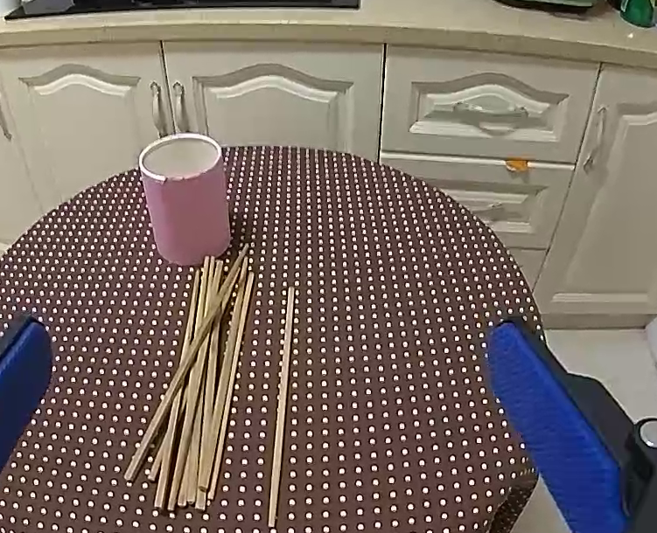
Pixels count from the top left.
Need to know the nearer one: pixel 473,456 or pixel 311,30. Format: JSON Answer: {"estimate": "pixel 473,456"}
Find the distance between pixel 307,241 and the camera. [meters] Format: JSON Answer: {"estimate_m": 0.575}
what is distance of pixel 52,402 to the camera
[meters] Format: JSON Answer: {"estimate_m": 0.410}
